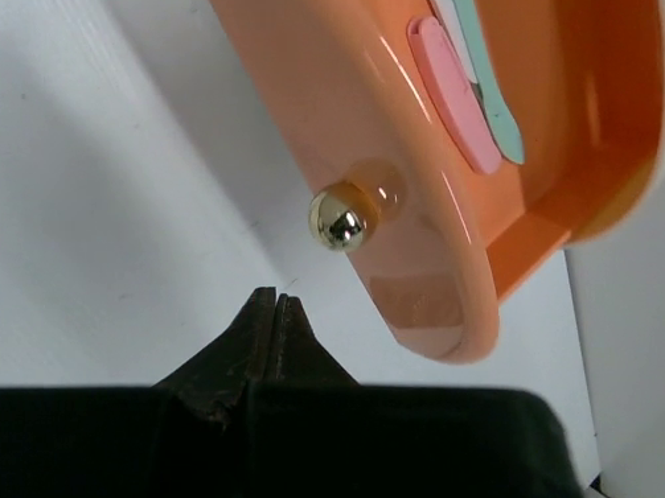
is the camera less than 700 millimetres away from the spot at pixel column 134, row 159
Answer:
yes
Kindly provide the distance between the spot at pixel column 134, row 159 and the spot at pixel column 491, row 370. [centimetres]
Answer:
About 49 centimetres, straight-line.
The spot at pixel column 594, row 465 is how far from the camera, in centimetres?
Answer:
The camera is 90 centimetres from the spot at pixel column 594, row 465.
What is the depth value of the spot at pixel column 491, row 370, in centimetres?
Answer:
Roughly 64 centimetres from the viewpoint.
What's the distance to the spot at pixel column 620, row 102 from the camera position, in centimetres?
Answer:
Around 23 centimetres.
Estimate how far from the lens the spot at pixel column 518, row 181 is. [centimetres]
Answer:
Estimated at 26 centimetres.
